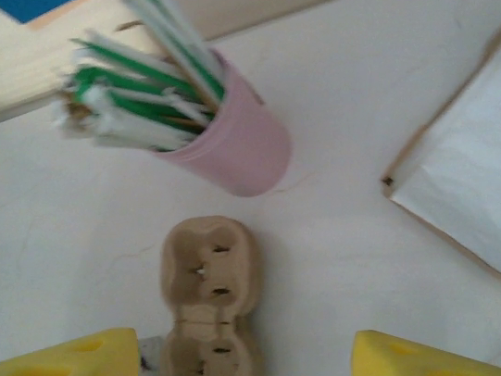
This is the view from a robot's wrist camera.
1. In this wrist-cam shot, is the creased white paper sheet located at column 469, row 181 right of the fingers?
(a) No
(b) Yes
b
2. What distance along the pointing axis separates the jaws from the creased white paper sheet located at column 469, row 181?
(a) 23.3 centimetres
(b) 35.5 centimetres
a
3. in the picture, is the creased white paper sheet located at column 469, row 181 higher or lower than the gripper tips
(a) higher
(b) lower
a
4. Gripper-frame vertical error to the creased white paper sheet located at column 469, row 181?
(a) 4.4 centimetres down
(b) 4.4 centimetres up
a
